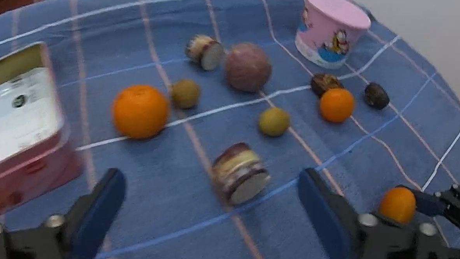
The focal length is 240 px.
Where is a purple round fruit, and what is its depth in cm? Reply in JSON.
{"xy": [249, 67], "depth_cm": 22.1}
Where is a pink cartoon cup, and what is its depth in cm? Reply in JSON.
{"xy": [331, 26], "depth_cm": 26.2}
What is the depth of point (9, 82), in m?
0.203
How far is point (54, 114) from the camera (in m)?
0.197
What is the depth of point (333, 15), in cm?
25.2
